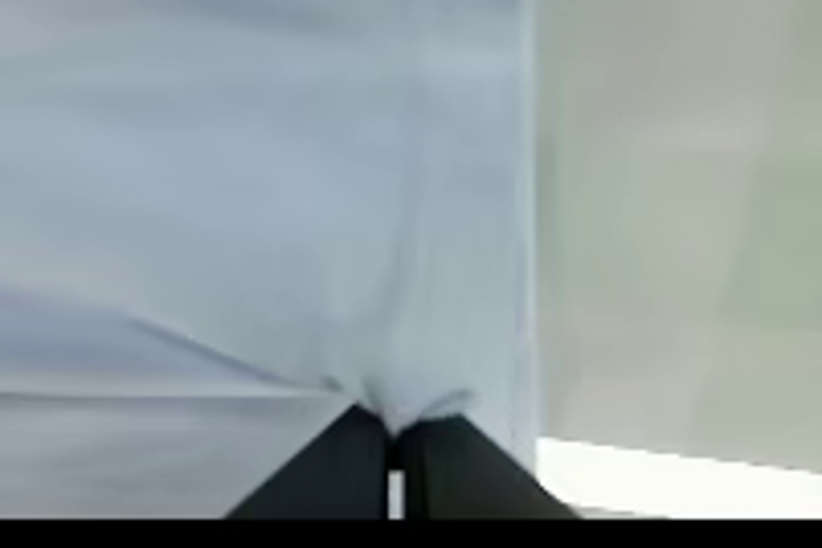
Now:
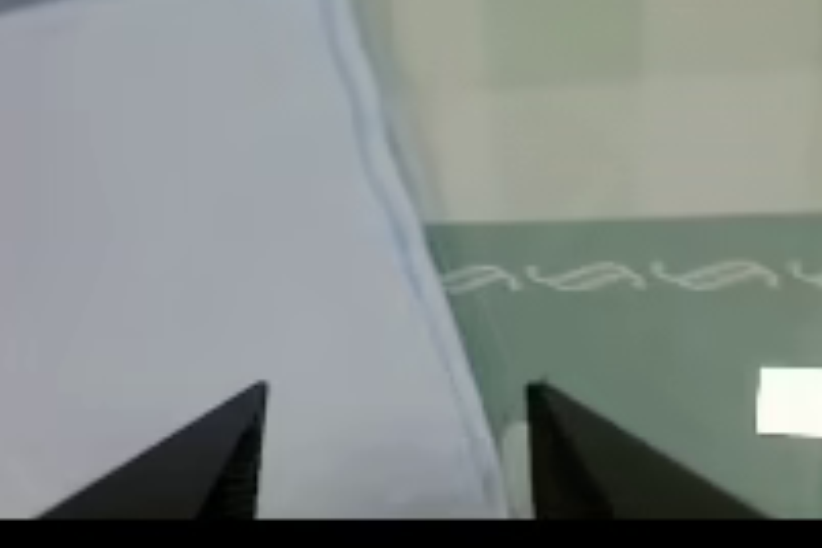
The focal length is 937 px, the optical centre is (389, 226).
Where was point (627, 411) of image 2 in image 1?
out of view
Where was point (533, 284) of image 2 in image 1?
out of view
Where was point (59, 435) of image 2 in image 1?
out of view
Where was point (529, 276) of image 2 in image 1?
out of view
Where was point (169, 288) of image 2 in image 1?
out of view
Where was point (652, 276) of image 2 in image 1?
out of view
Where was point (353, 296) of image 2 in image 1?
out of view
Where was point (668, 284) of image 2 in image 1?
out of view
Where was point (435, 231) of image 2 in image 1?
out of view
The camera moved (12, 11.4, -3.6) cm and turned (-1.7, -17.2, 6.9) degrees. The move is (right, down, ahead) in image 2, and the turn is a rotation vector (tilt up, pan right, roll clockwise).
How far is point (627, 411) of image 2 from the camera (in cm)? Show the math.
In image 1: out of view, so can't triangulate
Estimated depth ≈ 29.2 cm
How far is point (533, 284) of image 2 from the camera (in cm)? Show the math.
In image 1: out of view, so can't triangulate
Estimated depth ≈ 28.1 cm
